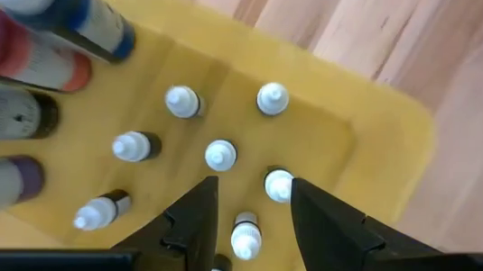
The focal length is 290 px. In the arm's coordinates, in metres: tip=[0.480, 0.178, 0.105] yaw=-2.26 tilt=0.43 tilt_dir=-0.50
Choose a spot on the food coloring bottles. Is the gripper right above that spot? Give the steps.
Food coloring bottles: at (219, 154)
Spot straight below the gripper: (259, 179)
Error right in the image ≈ -0.022 m
Error up in the image ≈ 0.016 m
Image right, in the arm's axes = (cos(yaw), sin(yaw)) = (cos(-2.26), sin(-2.26)) = (-0.636, -0.772)
Image up, in the arm's axes = (-sin(yaw), cos(yaw)) = (0.772, -0.636)
Move = error right · image right + error up · image up = -0.022 · (-0.636, -0.772) + 0.016 · (0.772, -0.636) = (0.026, 0.007) m
New position = tip + move = (0.480, 0.178) + (0.026, 0.007) = (0.506, 0.185) m
Distance to move = √(0.026² + 0.007²) = 0.027 m
Lined up (within 0.02 m)? 0.027 ≥ 0.02, so no
